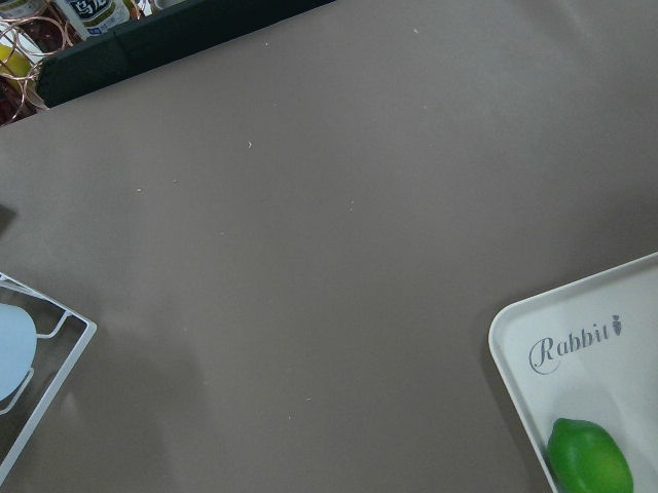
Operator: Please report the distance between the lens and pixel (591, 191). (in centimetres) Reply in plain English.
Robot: From the viewpoint of this photo, pixel (591, 191) is 44.3 centimetres away.
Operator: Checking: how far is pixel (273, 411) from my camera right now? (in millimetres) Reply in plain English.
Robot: Pixel (273, 411) has a depth from the camera of 404 millimetres.
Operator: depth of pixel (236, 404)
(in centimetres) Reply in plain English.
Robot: The depth of pixel (236, 404) is 40.8 centimetres.
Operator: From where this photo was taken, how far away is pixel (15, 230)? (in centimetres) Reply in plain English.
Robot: Along the camera's viewing axis, pixel (15, 230) is 47.3 centimetres out.
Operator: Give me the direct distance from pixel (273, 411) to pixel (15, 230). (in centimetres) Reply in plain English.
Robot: The estimated distance from pixel (15, 230) to pixel (273, 411) is 31.5 centimetres.
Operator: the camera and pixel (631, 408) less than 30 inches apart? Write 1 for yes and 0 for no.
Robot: 1
